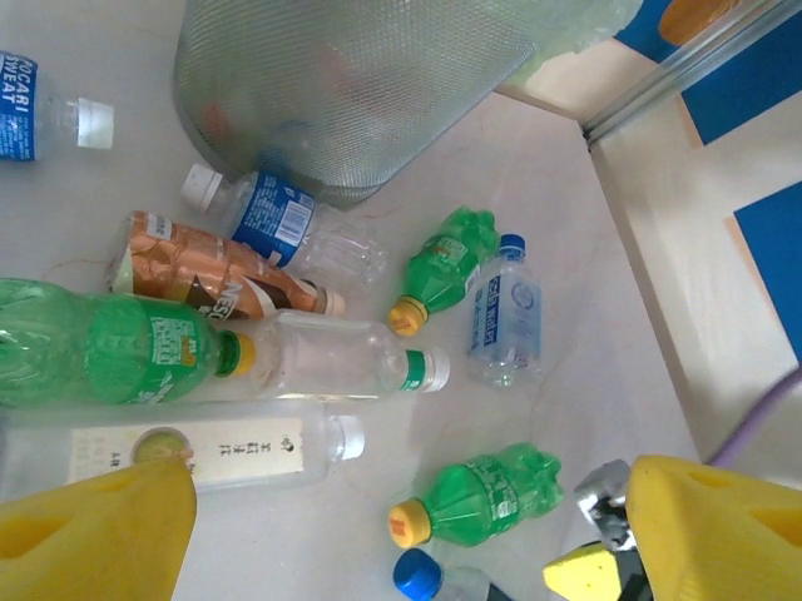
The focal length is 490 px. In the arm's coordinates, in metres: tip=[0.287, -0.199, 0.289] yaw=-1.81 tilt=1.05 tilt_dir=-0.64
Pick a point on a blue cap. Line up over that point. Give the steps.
Blue cap: at (416, 575)
Where the gripper would land: (158, 531)
Offset right in the picture ≈ 0.163 m
Offset up in the picture ≈ -0.026 m
Picture right, in the arm's axes = (cos(yaw), sin(yaw)) = (cos(-1.81), sin(-1.81)) = (-0.237, -0.972)
Picture up, in the arm's axes = (-sin(yaw), cos(yaw)) = (0.972, -0.237)
Move = offset right × picture right + offset up × picture up = 0.163 × (-0.237, -0.972) + (-0.026) × (0.972, -0.237) = (-0.064, -0.152) m
Target = tip + move = (0.287, -0.199) + (-0.064, -0.152) = (0.223, -0.351) m
Distance to move = √((-0.064)² + (-0.152)²) = 0.165 m
Lined up before the move (within 0.02 m)? 0.165 ≥ 0.02, so no
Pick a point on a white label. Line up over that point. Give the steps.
White label: at (234, 450)
Where the gripper would land: (158, 531)
Offset right in the picture ≈ 0.024 m
Offset up in the picture ≈ 0.041 m
Picture right, in the arm's axes = (cos(yaw), sin(yaw)) = (cos(-1.81), sin(-1.81)) = (-0.237, -0.972)
Picture up, in the arm's axes = (-sin(yaw), cos(yaw)) = (0.972, -0.237)
Move = offset right × picture right + offset up × picture up = 0.024 × (-0.237, -0.972) + 0.041 × (0.972, -0.237) = (0.034, -0.033) m
Target = tip + move = (0.287, -0.199) + (0.034, -0.033) = (0.321, -0.232) m
Distance to move = √(0.034² + (-0.033)²) = 0.047 m
Lined up before the move (within 0.02 m)? 0.047 ≥ 0.02, so no
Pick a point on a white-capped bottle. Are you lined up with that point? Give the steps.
White-capped bottle: at (302, 234)
Where the gripper would land: (158, 531)
Offset right in the picture ≈ 0.050 m
Offset up in the picture ≈ 0.197 m
Picture right, in the arm's axes = (cos(yaw), sin(yaw)) = (cos(-1.81), sin(-1.81)) = (-0.237, -0.972)
Picture up, in the arm's axes = (-sin(yaw), cos(yaw)) = (0.972, -0.237)
Move = offset right × picture right + offset up × picture up = 0.050 × (-0.237, -0.972) + 0.197 × (0.972, -0.237) = (0.180, -0.095) m
Target = tip + move = (0.287, -0.199) + (0.180, -0.095) = (0.467, -0.294) m
Distance to move = √(0.180² + (-0.095)²) = 0.204 m
Lined up (within 0.02 m)? 0.204 ≥ 0.02, so no
